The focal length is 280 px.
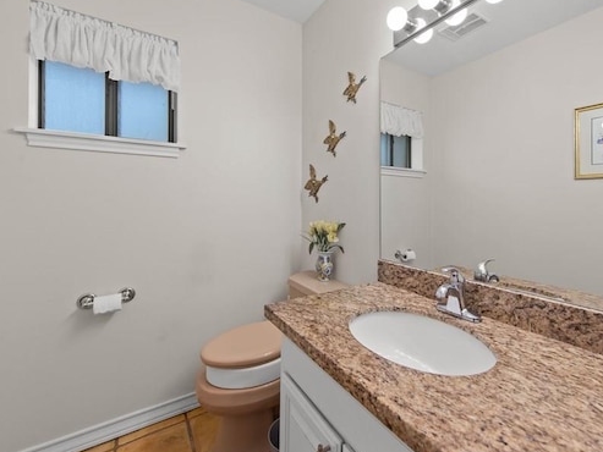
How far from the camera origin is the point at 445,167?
1071mm

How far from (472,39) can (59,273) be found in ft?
6.64

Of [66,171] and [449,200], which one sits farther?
[66,171]

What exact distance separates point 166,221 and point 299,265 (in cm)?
89

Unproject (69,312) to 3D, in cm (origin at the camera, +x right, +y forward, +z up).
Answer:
(-109, 149, -41)

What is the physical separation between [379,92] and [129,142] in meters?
1.29

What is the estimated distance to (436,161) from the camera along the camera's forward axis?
43.6 inches

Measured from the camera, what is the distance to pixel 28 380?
1436mm

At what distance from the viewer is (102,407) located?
1571mm

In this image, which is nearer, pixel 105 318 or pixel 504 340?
pixel 504 340

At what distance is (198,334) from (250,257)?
535 millimetres

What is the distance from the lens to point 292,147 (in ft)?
6.61

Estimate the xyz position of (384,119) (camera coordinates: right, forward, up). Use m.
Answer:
(0.41, 1.31, 0.51)

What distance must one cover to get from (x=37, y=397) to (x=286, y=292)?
1.29 metres

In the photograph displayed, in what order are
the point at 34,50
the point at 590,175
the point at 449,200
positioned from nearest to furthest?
the point at 590,175 < the point at 449,200 < the point at 34,50

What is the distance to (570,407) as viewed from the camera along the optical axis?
451 mm

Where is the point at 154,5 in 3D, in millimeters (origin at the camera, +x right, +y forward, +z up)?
(-773, 1604, 1190)

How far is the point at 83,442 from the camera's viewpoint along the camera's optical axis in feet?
5.02

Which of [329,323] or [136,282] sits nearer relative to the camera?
[329,323]

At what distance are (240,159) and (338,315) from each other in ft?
4.17

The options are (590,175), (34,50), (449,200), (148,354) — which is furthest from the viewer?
(148,354)

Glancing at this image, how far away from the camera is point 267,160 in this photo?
6.33 feet

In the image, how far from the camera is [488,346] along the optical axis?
0.69m
